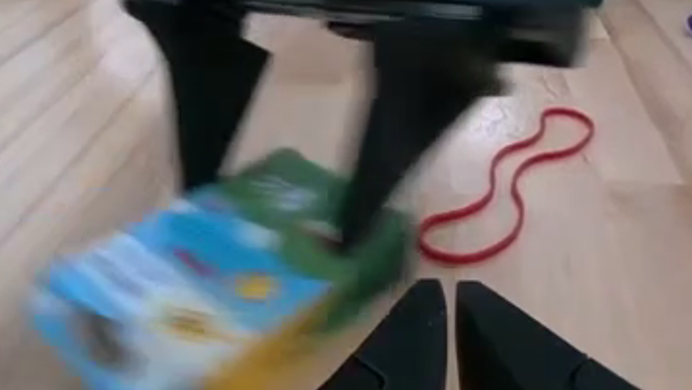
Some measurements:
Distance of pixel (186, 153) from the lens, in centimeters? 24.5
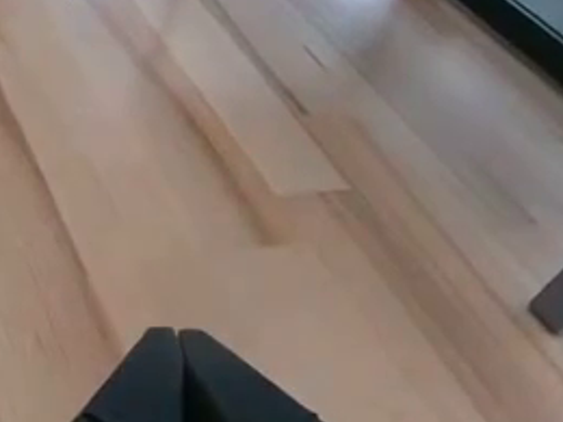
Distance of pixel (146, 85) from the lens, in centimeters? 30.6
